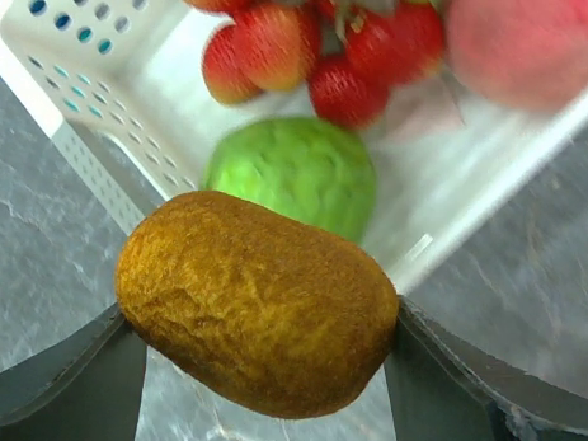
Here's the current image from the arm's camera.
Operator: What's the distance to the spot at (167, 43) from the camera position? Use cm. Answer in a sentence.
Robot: The estimated depth of the spot at (167, 43) from the camera is 30cm.
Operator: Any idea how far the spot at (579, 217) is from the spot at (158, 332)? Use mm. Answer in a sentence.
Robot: The straight-line distance between the spot at (579, 217) and the spot at (158, 332) is 197mm.
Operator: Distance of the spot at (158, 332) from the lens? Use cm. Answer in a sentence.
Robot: The z-distance from the camera to the spot at (158, 332) is 11cm.
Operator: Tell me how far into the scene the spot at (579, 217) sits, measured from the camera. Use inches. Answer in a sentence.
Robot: The distance between the lens and the spot at (579, 217) is 9in.
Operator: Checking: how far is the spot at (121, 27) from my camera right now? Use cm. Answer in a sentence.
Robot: The estimated depth of the spot at (121, 27) from the camera is 29cm.
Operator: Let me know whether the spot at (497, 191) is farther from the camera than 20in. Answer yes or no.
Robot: No.
